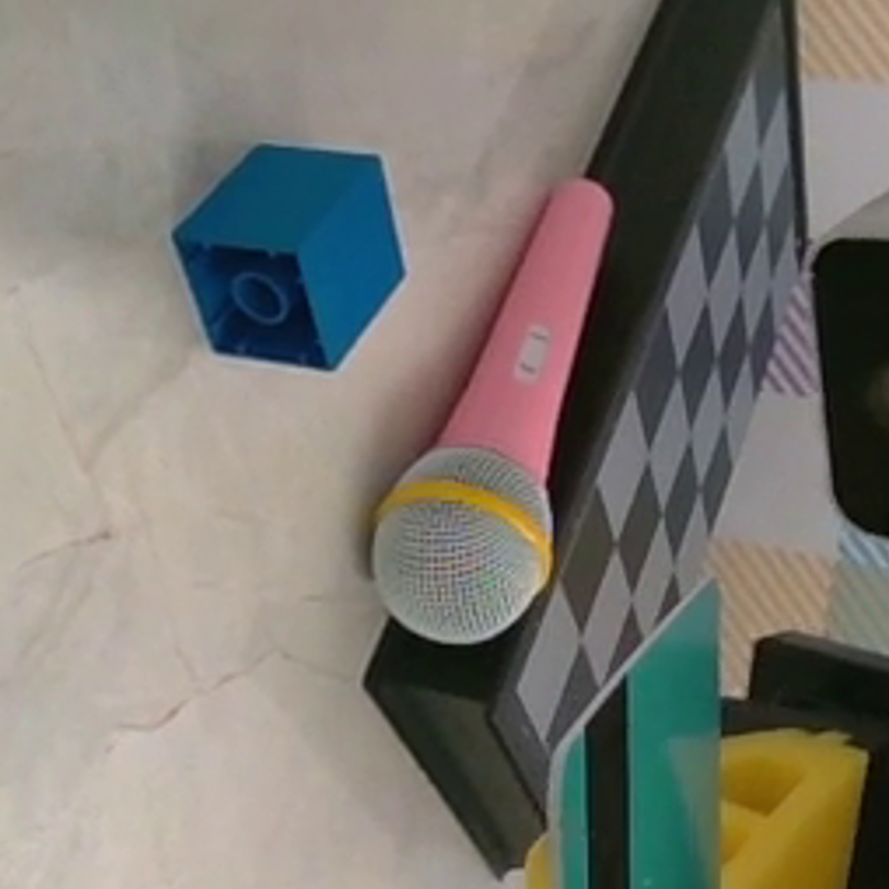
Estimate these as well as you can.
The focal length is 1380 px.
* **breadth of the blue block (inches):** 2
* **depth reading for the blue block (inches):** 11
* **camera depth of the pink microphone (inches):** 15
